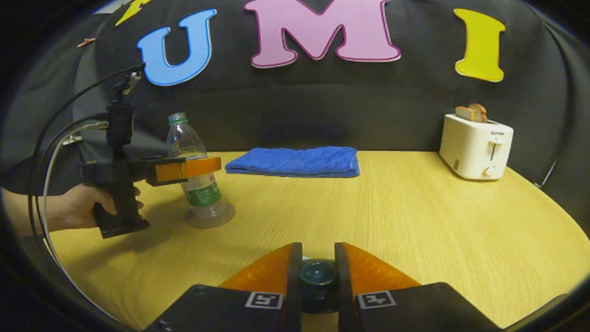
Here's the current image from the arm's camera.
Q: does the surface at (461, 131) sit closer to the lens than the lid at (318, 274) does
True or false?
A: False.
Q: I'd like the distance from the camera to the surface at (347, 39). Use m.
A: 0.464 m.
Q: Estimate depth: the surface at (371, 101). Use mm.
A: 562 mm.
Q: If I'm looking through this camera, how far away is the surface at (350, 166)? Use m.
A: 0.528 m.
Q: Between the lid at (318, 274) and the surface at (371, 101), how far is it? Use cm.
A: 57.3 cm.
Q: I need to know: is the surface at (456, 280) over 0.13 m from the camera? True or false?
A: True.
